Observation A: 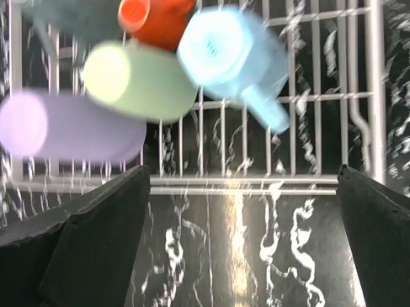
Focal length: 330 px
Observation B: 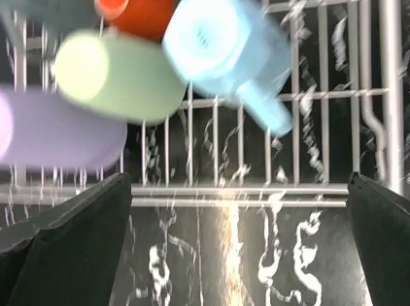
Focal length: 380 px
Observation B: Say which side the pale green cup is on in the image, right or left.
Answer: left
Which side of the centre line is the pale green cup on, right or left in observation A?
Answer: left
